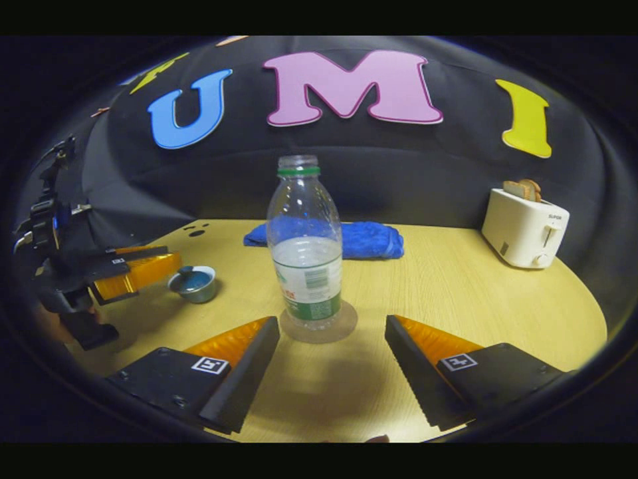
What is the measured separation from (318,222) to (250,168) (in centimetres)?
46.3

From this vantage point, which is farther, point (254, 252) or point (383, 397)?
point (254, 252)

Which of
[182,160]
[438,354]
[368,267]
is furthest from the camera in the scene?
[182,160]

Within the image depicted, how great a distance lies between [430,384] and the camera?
5.5 centimetres

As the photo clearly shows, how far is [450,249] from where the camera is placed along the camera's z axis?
0.392 metres

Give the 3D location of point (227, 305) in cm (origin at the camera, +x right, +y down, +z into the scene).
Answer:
(-14.3, 11.1, 27.1)

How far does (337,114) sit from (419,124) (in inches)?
7.29

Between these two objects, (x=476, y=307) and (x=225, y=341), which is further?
(x=476, y=307)

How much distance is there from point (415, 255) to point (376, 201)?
0.204 metres

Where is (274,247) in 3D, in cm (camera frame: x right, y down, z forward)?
(-3.7, 0.7, 16.6)

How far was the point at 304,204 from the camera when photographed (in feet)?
0.502

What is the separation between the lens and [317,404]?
0.122 metres

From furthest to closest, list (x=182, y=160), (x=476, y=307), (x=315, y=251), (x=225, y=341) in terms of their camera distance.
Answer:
1. (x=182, y=160)
2. (x=476, y=307)
3. (x=315, y=251)
4. (x=225, y=341)

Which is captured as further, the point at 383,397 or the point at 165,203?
the point at 165,203

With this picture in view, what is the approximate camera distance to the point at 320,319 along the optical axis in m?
0.202

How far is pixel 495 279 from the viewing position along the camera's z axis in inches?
10.47

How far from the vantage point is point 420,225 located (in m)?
0.530

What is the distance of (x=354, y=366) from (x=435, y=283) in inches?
8.38

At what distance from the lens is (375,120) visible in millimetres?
354

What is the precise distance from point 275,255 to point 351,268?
8.43 inches

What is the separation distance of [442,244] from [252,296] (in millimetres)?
430

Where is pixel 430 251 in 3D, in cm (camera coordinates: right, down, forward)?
(24.3, 2.5, 39.2)

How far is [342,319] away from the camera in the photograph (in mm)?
231
